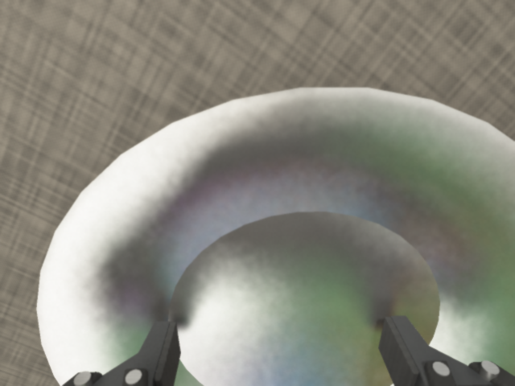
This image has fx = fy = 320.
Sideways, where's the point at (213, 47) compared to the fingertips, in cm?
2.1 left
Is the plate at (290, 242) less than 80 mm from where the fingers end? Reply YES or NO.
YES
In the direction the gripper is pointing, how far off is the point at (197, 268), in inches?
0.2
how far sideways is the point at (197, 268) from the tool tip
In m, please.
0.030 left
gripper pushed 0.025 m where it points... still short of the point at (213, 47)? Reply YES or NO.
NO
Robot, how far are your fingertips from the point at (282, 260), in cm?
3.1
